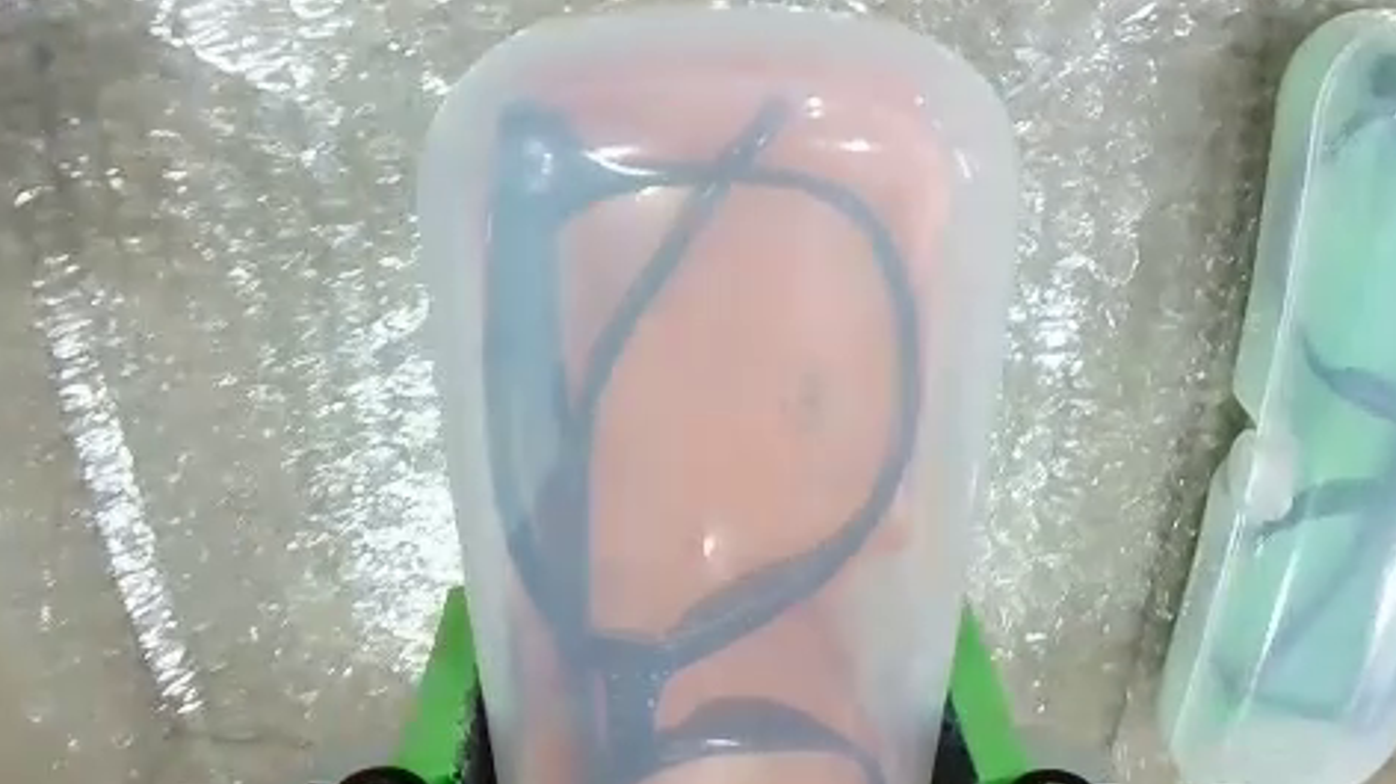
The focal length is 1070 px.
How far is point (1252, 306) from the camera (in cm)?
16.9
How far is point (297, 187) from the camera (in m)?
0.161
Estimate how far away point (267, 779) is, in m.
0.216
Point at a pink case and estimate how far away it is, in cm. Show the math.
Position in the image: (717, 516)
Endpoints: (456, 520), (971, 520)
Size in the image = 971 - 456 = 515 px
Physical size ≈ 5.6 cm
Depth = focal length · physical size / size in the image = 1070 · 5.6 / 515 = 11.6 cm
